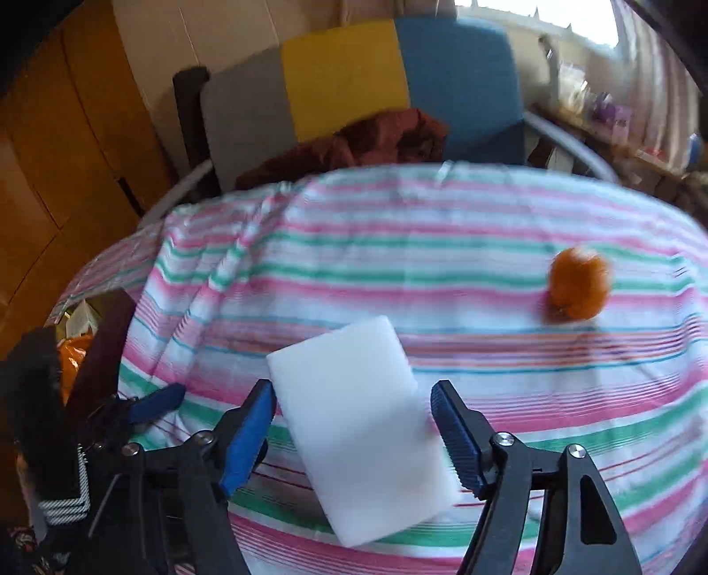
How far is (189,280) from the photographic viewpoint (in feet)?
0.885

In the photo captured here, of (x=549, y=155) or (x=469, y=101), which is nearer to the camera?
(x=469, y=101)

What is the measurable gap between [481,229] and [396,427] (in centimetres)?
20.9

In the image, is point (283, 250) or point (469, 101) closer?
point (283, 250)

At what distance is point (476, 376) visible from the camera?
15.1 centimetres

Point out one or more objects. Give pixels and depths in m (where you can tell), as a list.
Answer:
- orange tangerine (578,283): 0.131 m
- container (104,350)
- white foam block (361,425): 0.108 m

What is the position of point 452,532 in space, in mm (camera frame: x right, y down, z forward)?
(50, 112, 96)

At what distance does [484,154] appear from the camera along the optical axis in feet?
2.254

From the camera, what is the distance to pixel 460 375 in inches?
6.06

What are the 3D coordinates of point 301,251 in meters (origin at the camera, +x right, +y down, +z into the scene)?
(-0.050, -0.056, 0.255)

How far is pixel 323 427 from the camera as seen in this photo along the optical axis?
0.107 metres

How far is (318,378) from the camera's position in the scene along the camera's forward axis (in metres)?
0.115

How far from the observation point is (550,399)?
12.8 centimetres

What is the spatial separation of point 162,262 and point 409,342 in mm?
304

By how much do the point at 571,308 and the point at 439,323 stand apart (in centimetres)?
10.0

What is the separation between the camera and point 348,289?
0.214 meters

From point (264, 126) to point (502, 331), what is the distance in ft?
3.127

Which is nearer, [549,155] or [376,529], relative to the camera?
[376,529]
